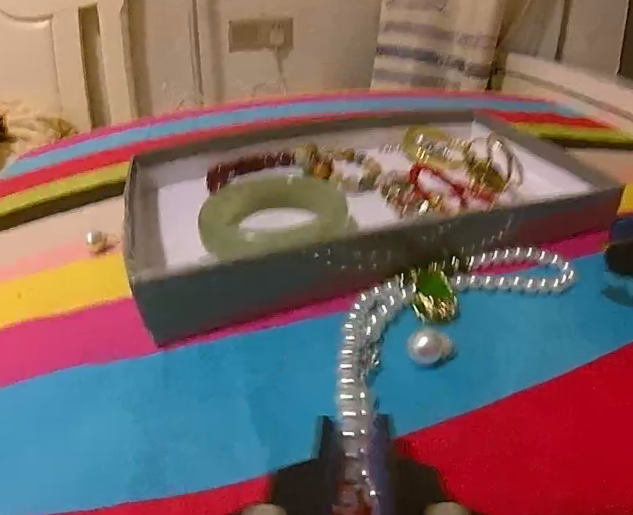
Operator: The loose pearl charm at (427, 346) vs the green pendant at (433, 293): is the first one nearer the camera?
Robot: Yes
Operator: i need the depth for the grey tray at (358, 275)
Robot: Roughly 19.0 centimeters
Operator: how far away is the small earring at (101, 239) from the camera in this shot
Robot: Roughly 24.0 centimeters
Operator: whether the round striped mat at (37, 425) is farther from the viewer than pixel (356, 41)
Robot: No
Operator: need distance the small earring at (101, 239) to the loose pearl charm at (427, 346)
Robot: Roughly 19.5 centimeters
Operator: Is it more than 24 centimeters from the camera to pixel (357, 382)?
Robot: No
